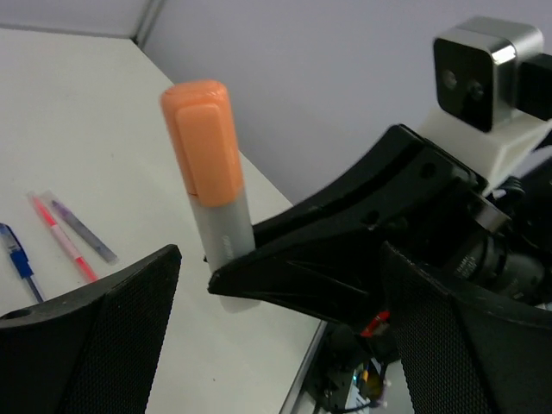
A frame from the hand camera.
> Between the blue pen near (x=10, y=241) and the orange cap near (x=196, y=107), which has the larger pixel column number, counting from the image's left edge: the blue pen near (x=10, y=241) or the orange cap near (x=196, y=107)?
the orange cap
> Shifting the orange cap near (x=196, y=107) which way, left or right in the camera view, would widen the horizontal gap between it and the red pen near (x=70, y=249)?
right
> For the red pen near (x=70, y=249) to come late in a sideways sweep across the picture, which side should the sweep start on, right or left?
right
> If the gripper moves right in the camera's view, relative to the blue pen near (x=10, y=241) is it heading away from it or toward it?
away from it
